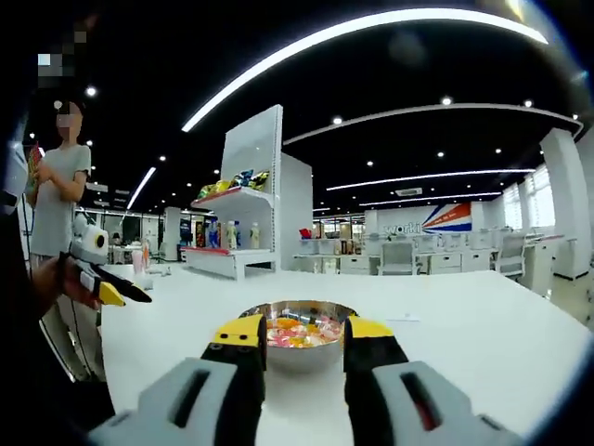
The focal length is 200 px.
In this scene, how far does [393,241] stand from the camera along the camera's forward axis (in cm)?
216.8

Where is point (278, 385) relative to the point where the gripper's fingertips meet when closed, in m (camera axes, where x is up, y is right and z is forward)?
(-0.182, -0.051, 0.088)

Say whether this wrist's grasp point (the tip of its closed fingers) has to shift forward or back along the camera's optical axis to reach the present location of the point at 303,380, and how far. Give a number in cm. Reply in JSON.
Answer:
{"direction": "forward", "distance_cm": 10.1}

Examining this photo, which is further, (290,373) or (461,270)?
(461,270)

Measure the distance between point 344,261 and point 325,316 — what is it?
2.25m

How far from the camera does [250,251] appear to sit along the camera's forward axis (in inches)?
44.12

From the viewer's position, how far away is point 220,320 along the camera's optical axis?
1.498 feet

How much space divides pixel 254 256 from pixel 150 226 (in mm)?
6979

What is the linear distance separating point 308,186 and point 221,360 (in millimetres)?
3982

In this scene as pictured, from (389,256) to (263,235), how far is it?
5.196 feet

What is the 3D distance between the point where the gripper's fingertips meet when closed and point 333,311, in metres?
0.24

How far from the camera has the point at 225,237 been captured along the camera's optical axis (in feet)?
4.22

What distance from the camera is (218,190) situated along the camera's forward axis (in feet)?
4.26

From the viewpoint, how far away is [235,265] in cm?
101.2

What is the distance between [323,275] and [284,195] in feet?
7.34

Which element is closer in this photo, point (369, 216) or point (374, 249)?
point (374, 249)

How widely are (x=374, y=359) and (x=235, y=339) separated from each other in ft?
0.19

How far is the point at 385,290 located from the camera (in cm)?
72.5

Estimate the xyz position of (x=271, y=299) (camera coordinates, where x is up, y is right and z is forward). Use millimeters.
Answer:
(-281, -127, 687)

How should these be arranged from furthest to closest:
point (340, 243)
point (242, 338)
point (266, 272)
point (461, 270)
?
1. point (340, 243)
2. point (461, 270)
3. point (266, 272)
4. point (242, 338)

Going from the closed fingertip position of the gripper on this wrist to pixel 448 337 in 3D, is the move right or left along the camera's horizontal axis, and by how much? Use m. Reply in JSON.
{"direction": "right", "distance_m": 0.282}

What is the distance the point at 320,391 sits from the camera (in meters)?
0.20

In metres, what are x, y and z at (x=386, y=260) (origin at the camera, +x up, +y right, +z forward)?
(-0.439, 0.983, 2.212)

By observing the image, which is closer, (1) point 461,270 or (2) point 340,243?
(1) point 461,270

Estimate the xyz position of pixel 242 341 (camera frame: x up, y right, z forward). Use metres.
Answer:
(-0.049, -0.026, 0.068)

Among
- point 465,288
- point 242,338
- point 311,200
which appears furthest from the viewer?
point 311,200

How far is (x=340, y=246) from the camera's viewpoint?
8.629 feet
